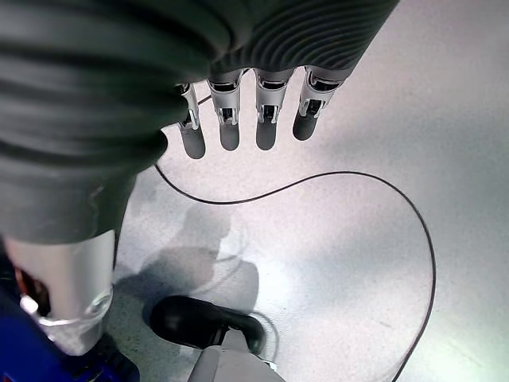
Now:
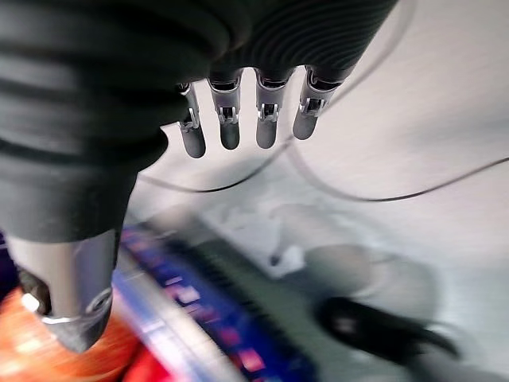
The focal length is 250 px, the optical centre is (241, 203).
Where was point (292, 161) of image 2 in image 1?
hidden
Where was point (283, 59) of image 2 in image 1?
on the gripper
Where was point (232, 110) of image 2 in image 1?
on the gripper
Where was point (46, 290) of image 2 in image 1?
on the gripper
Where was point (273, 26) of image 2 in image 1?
on the gripper
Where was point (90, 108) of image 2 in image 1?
on the gripper
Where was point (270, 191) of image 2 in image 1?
hidden
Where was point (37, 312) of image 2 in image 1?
on the gripper
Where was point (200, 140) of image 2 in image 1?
on the gripper
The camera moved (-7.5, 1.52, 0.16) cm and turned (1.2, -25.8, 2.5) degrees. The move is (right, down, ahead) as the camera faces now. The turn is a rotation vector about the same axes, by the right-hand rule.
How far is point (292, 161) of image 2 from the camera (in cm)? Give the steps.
Match in image 1: hidden, so can't triangulate
Depth ≈ 58.9 cm
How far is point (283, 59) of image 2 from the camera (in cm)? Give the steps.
Match in image 1: it moves with the camera, so can't triangulate
Depth ≈ 8.6 cm
